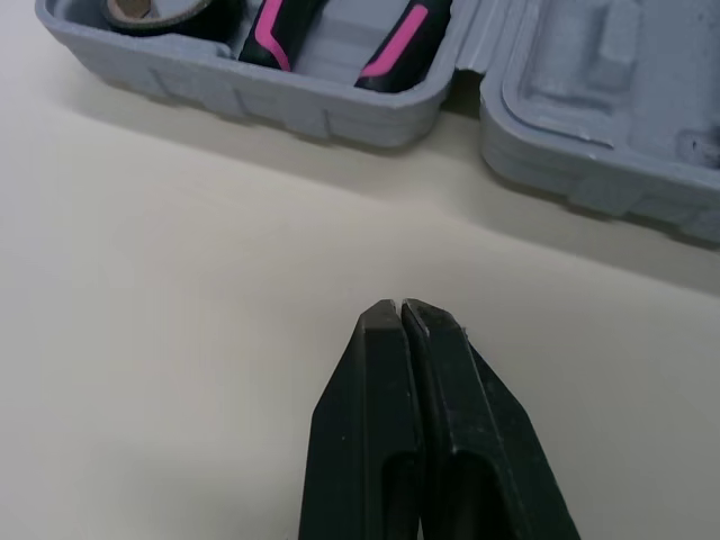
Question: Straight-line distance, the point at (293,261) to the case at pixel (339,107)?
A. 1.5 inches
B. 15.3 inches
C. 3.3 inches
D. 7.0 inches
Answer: A

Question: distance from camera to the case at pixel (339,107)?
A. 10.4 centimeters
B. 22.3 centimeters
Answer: A

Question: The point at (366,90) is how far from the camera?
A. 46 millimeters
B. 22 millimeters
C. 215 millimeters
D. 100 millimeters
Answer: D

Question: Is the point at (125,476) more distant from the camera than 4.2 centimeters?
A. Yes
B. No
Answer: A

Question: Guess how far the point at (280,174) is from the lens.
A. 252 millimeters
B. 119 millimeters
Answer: B

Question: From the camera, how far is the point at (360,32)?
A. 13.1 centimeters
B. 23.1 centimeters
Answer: A

